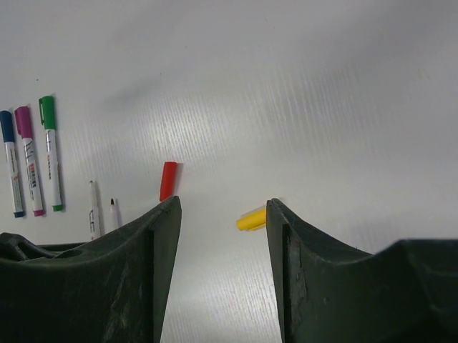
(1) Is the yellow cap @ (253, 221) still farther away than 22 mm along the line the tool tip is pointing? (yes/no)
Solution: Yes
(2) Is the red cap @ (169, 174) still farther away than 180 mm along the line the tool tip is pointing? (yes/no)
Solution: No
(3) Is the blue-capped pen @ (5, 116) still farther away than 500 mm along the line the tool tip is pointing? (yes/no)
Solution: No
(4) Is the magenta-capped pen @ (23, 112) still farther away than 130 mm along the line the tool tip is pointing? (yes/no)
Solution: Yes
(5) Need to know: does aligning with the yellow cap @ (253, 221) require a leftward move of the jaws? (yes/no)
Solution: No
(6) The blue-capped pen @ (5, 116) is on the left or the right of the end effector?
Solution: My answer: left.
